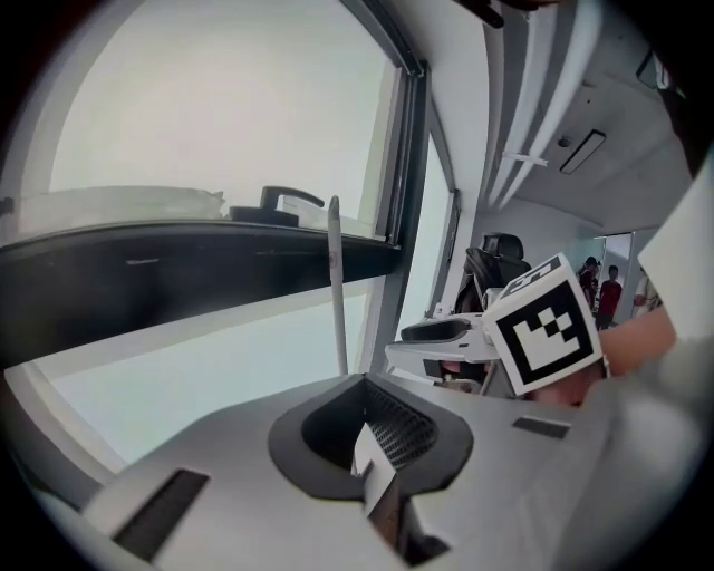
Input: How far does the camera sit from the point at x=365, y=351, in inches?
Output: Somewhere near 28.1 in.
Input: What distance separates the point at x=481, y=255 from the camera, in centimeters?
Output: Roughly 73.8 cm from the viewpoint.
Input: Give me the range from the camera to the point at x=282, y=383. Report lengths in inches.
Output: Estimated at 14.5 in.
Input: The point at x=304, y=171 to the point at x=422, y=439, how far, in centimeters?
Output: It's about 40.3 cm.
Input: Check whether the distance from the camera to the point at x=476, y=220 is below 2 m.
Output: no
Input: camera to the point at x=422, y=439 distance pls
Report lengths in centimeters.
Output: The point at x=422, y=439 sits about 5.5 cm away.
